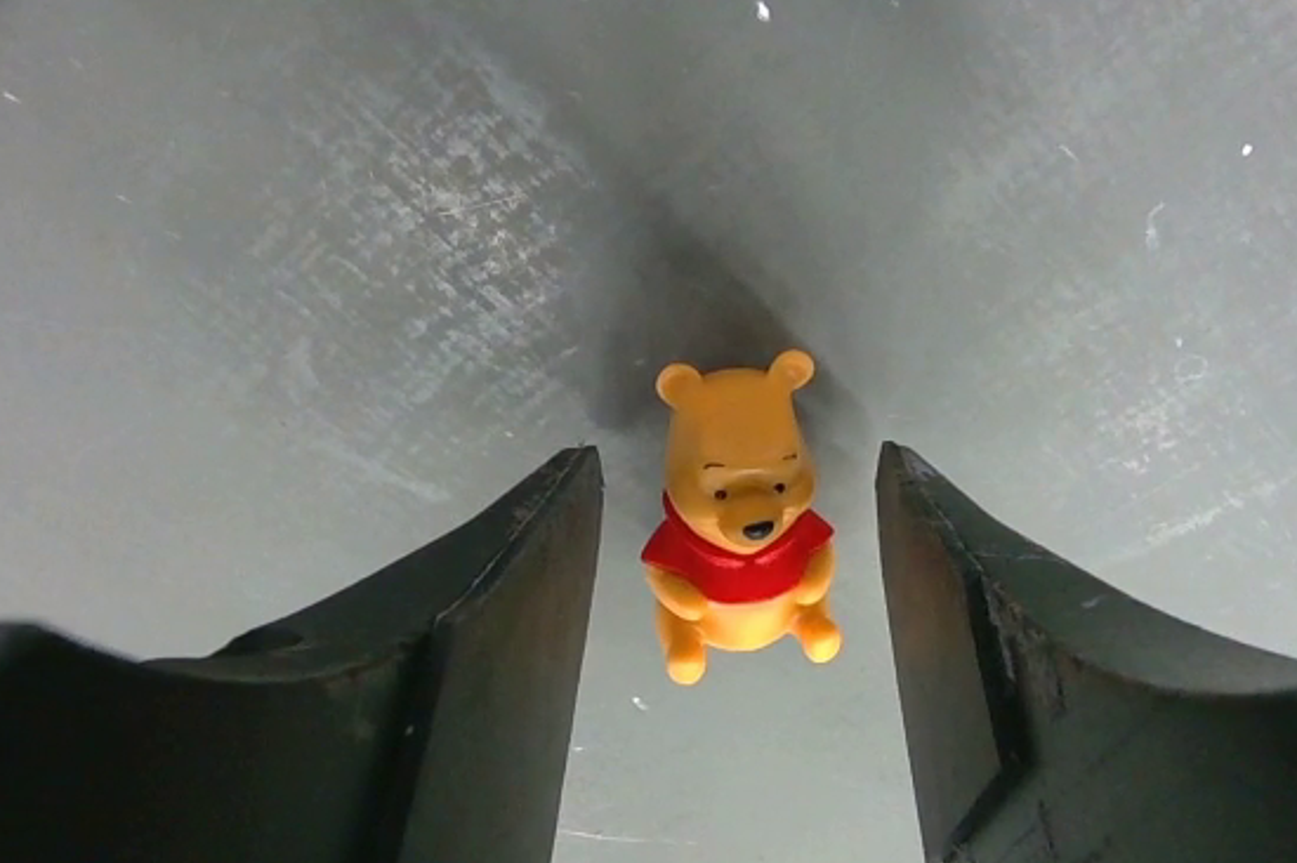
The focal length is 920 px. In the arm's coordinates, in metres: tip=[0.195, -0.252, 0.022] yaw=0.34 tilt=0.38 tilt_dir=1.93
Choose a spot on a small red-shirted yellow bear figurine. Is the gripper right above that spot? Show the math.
Small red-shirted yellow bear figurine: pixel (741, 550)
Going straight down, the gripper lands at: (734, 471)
Gap right in the image ≈ 0.002 m
Gap up in the image ≈ -0.006 m
Image right, in the arm's axes = (cos(yaw), sin(yaw)) = (cos(0.34), sin(0.34)) = (0.943, 0.333)
Image up, in the arm's axes = (-sin(yaw), cos(yaw)) = (-0.333, 0.943)
Move = gap right * image right + gap up * image up = 0.002 * (0.943, 0.333) + (-0.006) * (-0.333, 0.943) = (0.004, -0.005) m
Target = tip + move = (0.195, -0.252) + (0.004, -0.005) = (0.199, -0.257) m
Distance to move = sqrt(0.004^2 + (-0.005)^2) = 0.006 m
Lined up (within 0.02 m)? 0.006 < 0.02, so yes
